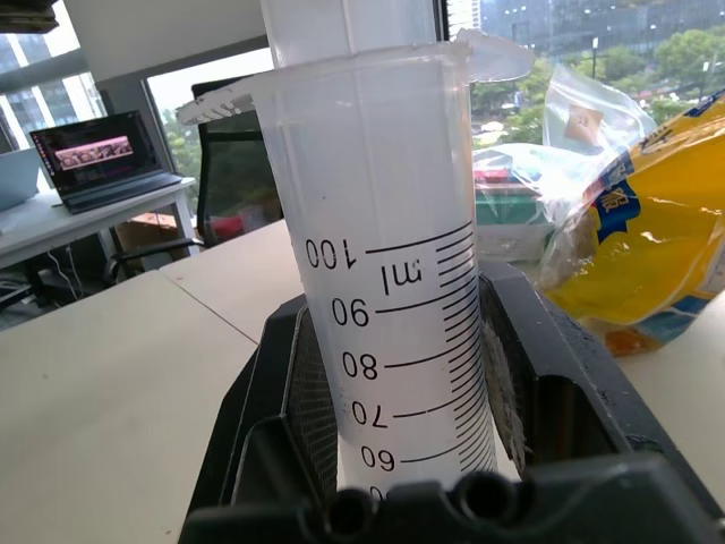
- point 189,236 depth value: 117.0 centimetres
- depth of point 679,495: 5.2 centimetres
- point 495,45 z distance from camera: 7.3 centimetres
- distance camera to point 537,312: 7.1 centimetres
- sensor-to-point 213,202 distance: 110.4 centimetres
- point 410,241 z distance from camera: 7.1 centimetres
